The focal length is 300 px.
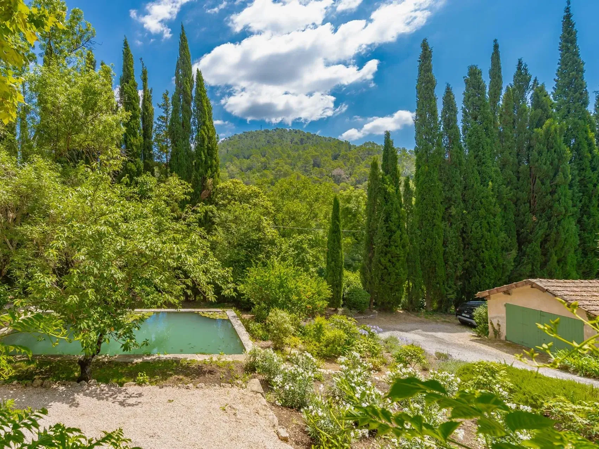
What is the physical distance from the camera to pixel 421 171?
16044 millimetres

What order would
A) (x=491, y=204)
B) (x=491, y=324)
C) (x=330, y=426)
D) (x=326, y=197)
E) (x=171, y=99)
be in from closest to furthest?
(x=330, y=426) → (x=491, y=324) → (x=491, y=204) → (x=171, y=99) → (x=326, y=197)

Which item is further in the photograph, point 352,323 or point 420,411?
point 352,323

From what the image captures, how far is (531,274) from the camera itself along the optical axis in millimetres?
15311

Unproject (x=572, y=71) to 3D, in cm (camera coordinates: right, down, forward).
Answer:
(1594, -895, 1755)

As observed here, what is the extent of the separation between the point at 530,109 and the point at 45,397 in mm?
22993

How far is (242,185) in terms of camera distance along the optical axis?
18.4m

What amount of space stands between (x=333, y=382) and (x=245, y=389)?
1689 mm

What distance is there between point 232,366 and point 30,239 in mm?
7687

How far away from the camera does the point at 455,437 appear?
418 cm

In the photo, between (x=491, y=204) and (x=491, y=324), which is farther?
(x=491, y=204)

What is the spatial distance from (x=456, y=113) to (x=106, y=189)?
1762 cm

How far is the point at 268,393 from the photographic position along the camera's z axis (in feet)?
18.2

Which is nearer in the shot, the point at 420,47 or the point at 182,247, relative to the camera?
the point at 182,247

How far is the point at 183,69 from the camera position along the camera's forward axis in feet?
63.8

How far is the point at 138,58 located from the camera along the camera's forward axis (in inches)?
685

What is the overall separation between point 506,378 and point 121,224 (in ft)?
25.5

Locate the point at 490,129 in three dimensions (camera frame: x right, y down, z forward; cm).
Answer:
(1060, -529, 1666)

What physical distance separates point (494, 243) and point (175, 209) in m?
16.4

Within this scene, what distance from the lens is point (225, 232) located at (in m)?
14.1

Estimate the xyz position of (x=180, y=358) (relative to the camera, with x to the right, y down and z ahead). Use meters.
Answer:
(-2.76, 3.10, 6.82)

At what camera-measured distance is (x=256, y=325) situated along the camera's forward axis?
378 inches

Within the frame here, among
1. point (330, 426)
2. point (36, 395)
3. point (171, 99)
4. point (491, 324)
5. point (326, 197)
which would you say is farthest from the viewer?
point (326, 197)
